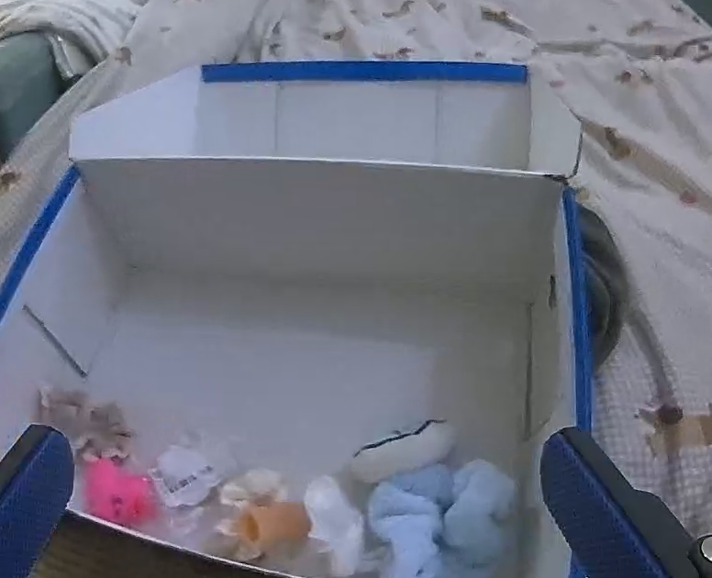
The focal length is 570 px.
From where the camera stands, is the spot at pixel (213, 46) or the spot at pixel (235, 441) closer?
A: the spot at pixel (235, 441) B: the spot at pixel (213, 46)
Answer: A
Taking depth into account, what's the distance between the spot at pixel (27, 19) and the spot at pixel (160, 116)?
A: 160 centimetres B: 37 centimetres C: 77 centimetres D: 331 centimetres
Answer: B
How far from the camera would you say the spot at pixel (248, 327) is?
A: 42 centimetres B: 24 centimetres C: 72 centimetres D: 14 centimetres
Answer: A
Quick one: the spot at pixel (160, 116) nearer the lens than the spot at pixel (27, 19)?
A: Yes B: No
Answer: A
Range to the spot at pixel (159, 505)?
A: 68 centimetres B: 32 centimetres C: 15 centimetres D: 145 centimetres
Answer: B
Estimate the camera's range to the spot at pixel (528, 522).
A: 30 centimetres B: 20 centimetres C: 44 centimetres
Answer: A
